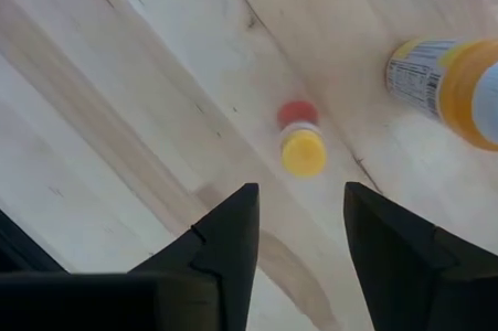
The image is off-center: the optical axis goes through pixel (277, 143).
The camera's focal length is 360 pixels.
Question: Could you estimate how far the small bottle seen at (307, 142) is from the gripper's fingertips in each direction? Please give signed x, y, z in cm, where the axes are x right, y forward, z up.
Answer: [0.1, 1.8, 1.8]

